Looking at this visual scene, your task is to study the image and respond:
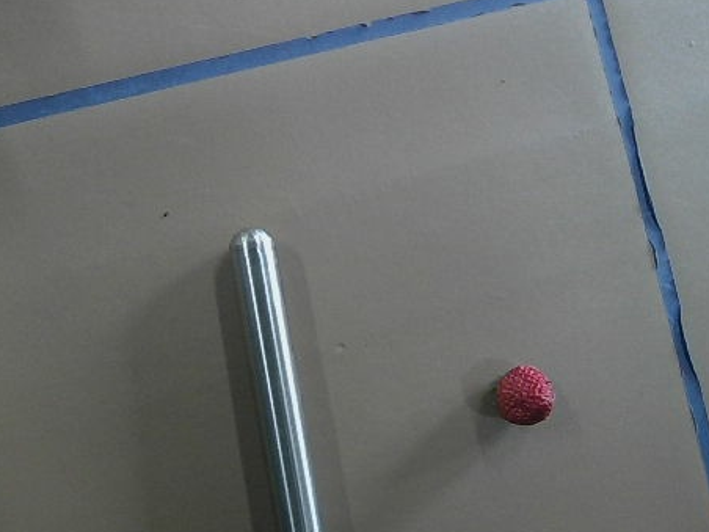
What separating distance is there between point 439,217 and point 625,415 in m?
0.158

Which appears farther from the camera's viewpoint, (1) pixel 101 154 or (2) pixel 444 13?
(2) pixel 444 13

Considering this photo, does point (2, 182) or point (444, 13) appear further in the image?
point (444, 13)

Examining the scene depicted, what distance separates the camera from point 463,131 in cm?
41.0

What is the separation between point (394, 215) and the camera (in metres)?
0.399

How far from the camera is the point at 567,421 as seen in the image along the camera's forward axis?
0.417 metres

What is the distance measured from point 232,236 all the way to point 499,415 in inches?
6.97

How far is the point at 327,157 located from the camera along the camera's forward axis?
39.2 centimetres

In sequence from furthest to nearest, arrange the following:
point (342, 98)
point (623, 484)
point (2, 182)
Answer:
1. point (623, 484)
2. point (342, 98)
3. point (2, 182)

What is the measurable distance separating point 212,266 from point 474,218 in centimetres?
14.6

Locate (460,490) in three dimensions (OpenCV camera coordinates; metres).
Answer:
(0.058, 0.124, 0.402)

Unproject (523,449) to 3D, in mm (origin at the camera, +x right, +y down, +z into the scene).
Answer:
(94, 103, 411)

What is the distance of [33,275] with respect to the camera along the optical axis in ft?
1.169

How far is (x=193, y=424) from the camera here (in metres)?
0.371

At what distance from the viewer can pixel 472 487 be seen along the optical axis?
40.3 centimetres

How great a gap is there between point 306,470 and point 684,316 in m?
0.240

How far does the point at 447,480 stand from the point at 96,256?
22.3cm

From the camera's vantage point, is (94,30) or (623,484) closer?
(94,30)

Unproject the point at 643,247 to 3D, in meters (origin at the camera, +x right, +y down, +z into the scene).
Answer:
(0.167, -0.011, 0.432)

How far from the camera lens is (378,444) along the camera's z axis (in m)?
0.392

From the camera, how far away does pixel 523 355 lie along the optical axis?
413 millimetres

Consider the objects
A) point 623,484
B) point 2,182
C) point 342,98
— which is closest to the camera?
point 2,182
